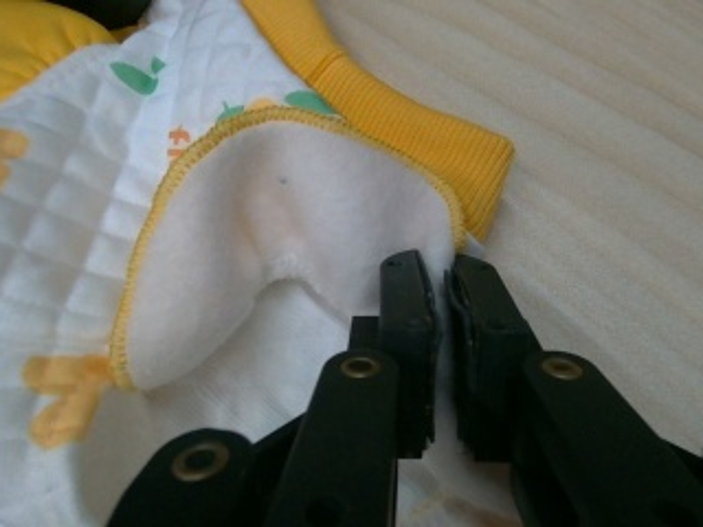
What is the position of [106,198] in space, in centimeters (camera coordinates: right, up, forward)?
(-5.9, 1.6, 12.0)

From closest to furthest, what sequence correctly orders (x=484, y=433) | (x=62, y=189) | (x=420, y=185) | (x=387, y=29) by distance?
(x=484, y=433), (x=420, y=185), (x=62, y=189), (x=387, y=29)

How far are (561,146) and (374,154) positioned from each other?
0.191 feet

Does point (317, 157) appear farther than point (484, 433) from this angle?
Yes

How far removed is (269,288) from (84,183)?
2.07 inches

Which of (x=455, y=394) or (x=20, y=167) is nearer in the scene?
(x=455, y=394)

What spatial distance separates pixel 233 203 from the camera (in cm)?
9.7

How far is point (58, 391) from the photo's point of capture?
10.0 centimetres

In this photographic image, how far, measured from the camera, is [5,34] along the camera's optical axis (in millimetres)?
130

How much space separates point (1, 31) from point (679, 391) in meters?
0.19

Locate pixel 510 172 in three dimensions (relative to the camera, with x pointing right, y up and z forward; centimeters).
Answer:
(4.2, 2.4, 12.2)

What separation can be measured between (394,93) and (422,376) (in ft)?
0.22

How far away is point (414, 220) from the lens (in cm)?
9.7

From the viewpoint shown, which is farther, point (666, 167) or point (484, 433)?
point (666, 167)

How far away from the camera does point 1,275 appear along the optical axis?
0.10m

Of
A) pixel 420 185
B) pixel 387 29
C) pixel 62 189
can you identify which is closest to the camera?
pixel 420 185

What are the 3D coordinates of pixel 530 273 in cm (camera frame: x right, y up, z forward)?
(4.4, -0.2, 11.4)

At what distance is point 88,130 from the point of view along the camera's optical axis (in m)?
0.13

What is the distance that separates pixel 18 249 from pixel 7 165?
21 mm

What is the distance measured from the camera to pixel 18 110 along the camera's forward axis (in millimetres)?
121

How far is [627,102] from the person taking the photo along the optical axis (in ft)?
0.40

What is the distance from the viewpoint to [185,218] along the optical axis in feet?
0.30
